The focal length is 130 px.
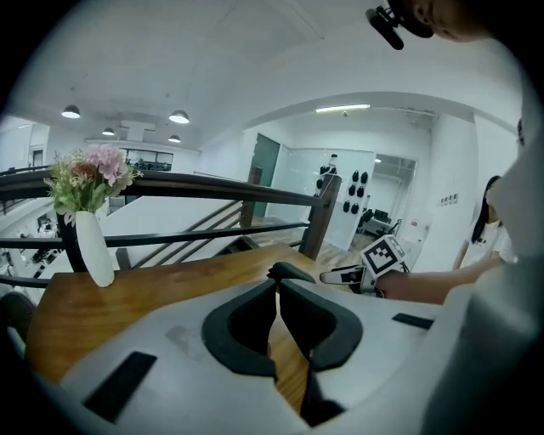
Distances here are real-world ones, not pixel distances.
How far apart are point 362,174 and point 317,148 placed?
1.392 meters

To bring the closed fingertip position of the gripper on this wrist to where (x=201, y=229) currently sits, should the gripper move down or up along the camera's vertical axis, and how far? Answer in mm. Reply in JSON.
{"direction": "down", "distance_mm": 152}

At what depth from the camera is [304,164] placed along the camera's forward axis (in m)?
3.473

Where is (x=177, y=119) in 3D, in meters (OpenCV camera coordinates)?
(-2.302, -2.308, 2.174)

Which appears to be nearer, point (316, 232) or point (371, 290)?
point (371, 290)

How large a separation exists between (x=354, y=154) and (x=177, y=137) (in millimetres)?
6170

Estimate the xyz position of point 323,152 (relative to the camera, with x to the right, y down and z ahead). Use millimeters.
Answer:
(1293, -1684, 3060)

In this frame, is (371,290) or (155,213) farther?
(155,213)

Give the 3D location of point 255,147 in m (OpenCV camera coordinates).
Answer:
(-0.483, -1.774, 3.050)

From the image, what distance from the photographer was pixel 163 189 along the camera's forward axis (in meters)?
0.327

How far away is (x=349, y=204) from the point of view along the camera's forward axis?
2.705m

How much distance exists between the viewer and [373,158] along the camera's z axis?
226.7 centimetres

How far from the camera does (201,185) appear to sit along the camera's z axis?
40.9 centimetres

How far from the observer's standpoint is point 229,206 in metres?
1.994

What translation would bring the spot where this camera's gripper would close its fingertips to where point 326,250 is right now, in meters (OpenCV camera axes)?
(1.115, 0.674, 2.477)

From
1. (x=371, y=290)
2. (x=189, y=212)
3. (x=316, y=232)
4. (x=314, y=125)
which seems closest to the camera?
(x=371, y=290)

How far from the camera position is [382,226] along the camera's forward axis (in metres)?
4.316

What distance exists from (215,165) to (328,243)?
412.7 cm

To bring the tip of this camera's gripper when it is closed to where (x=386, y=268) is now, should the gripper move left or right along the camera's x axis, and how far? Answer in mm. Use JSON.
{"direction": "right", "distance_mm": 209}

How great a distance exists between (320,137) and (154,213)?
12.709 feet

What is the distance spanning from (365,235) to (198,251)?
18.183ft

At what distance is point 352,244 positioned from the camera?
10.614 feet

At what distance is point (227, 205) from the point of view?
77.98 inches

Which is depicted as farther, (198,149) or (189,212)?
(198,149)

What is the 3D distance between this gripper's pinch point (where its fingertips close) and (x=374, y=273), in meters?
0.222

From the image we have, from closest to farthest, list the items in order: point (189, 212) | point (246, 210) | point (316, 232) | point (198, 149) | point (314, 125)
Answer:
1. point (316, 232)
2. point (189, 212)
3. point (246, 210)
4. point (314, 125)
5. point (198, 149)

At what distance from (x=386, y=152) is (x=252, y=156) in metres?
3.082
